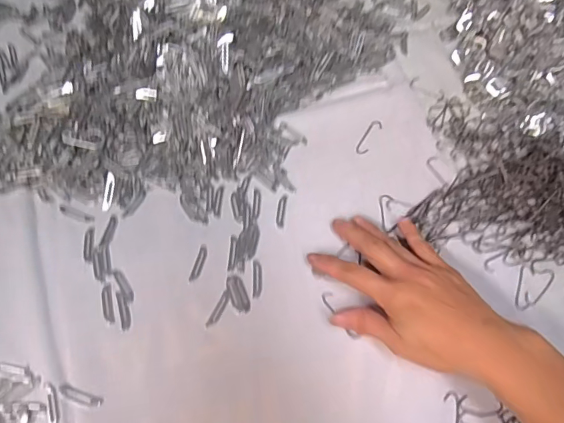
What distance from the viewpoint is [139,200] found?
407 mm

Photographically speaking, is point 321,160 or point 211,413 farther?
point 321,160

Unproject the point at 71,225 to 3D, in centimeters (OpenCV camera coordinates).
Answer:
(-18.9, 1.3, 39.5)

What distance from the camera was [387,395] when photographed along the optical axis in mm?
342

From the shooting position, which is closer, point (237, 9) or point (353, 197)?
point (353, 197)

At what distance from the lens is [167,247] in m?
0.391

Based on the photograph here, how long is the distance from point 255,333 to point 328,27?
1.086 feet

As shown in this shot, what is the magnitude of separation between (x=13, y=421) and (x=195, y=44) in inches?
14.31

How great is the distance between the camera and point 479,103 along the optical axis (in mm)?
451

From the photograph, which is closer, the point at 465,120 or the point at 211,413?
the point at 211,413

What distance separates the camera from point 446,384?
0.345m

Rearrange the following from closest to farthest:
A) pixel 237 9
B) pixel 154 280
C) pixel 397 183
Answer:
1. pixel 154 280
2. pixel 397 183
3. pixel 237 9

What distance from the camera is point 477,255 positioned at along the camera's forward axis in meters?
0.390

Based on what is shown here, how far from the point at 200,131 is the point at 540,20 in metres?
0.371

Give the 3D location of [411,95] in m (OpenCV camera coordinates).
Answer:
(0.136, -0.122, 0.462)

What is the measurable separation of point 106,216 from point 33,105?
0.462 ft

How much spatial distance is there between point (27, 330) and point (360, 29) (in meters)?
0.435

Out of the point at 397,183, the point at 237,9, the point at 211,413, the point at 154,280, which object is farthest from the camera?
the point at 237,9

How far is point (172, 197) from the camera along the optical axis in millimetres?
410

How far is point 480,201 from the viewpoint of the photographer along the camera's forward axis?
1.339 feet

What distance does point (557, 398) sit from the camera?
26.0cm

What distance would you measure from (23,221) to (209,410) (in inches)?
9.28

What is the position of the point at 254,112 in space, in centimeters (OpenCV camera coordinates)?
(-2.7, -9.7, 43.1)
